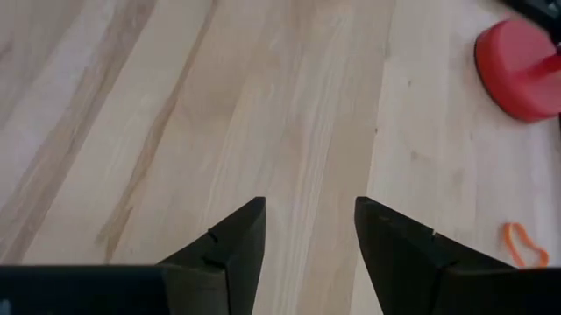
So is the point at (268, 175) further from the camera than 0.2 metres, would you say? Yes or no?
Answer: yes
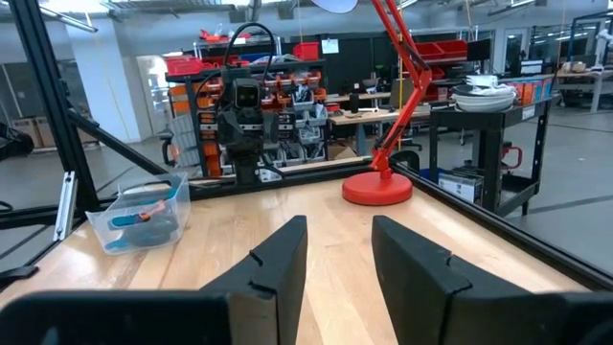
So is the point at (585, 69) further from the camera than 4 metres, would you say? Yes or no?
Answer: yes
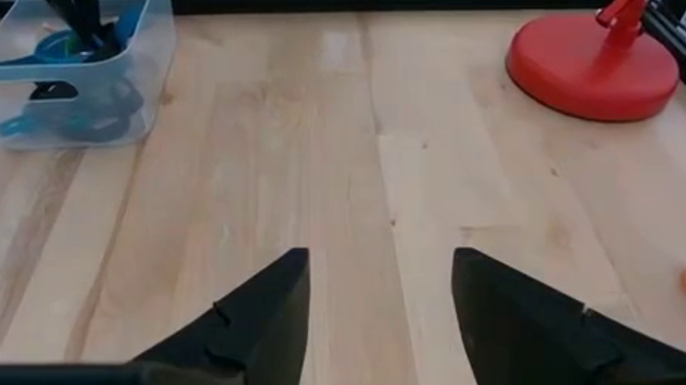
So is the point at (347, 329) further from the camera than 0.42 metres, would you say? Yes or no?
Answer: no
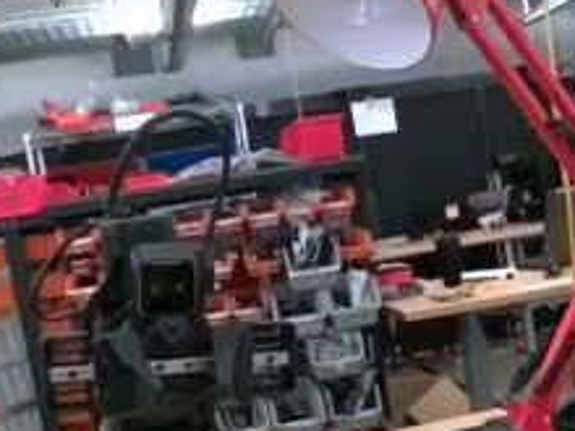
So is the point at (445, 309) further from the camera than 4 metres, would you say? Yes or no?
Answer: no
